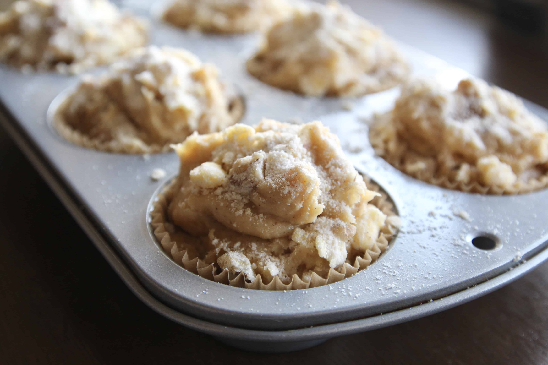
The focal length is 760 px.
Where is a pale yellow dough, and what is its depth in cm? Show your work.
Location: (272, 201)
Edges: (177, 183), (384, 223)
Span in pixels = √((384 - 177)² + (223 - 183)²) = 211 px
True span ≈ 6.0 cm
Distance = focal length · true span / span in pixels = 760 · 6.0 / 211 = 21.6 cm
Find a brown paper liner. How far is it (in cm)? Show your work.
Location: (275, 284)
Edges: (163, 249), (384, 249)
Span in pixels = 384 - 163 = 221 px
True span ≈ 6.3 cm
Distance = focal length · true span / span in pixels = 760 · 6.3 / 221 = 21.7 cm
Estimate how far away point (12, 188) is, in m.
0.28
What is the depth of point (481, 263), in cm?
21.6
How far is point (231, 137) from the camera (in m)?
0.22
